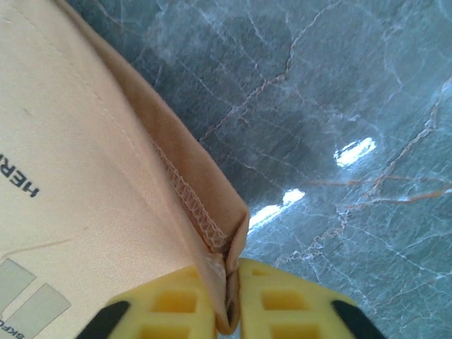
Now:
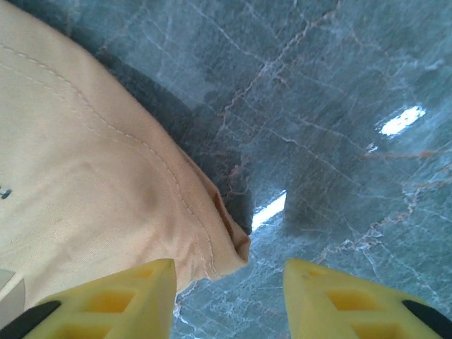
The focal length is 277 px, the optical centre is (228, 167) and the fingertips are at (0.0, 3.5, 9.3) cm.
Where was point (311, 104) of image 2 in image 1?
[267, 140]
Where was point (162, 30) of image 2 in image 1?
[153, 76]
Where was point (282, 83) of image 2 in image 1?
[245, 123]
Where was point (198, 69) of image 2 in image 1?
[180, 107]
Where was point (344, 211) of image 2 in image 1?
[292, 226]
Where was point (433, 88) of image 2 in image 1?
[354, 134]
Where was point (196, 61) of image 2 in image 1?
[179, 101]
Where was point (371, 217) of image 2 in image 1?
[313, 232]
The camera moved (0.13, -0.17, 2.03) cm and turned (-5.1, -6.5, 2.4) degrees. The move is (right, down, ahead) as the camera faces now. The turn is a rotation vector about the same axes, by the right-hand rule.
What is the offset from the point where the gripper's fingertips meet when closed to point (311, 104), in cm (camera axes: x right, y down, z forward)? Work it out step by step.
Match in image 1: (267, 140)
Lens distortion: small, but the shift is too small to rely on once the turn is undone
Estimated depth ≈ 8.1 cm
Right of the camera = (x - centre x) · depth / focal length = (311 - 228) · 8.1 / 277 = 2.4 cm
Down from the camera = (y - centre y) · depth / focal length = (104 - 167) · 8.1 / 277 = -1.8 cm
Offset = (right, down, depth) - fingertips = (2.4, -1.8, 8.1) - (0.0, 3.5, 9.3) = (2.4, -5.3, -1.2) cm
Would the fingertips close on that exact spot? no
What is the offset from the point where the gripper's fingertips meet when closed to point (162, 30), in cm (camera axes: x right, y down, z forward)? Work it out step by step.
Match in image 1: (153, 76)
Lens distortion: small
Corrected for the turn = (153, 76) rotated by (5.1, 6.5, -2.4) degrees = (180, 53)
Disparity in y = 53 - 30 = 23 px
Pixels from centre = 53 - 167 = -114 px
Depth = (focal length · move down - pixels from centre · move ahead) / disparity = (277 · (-0.17) - (-114) · 2.03) / 23 = (-47.09 - (-231.42)) / 23 = 184.33 / 23 = 8.0 cm
Right of the camera = (x - centre x) · depth / focal length = (162 - 228) · 8.0 / 277 = -1.9 cm
Down from the camera = (y - centre y) · depth / focal length = (30 - 167) · 8.0 / 277 = -4.0 cm
Offset = (right, down, depth) - fingertips = (-1.9, -4.0, 8.0) - (0.0, 3.5, 9.3) = (-1.9, -7.5, -1.3) cm
Would the fingertips close on that exact spot? no
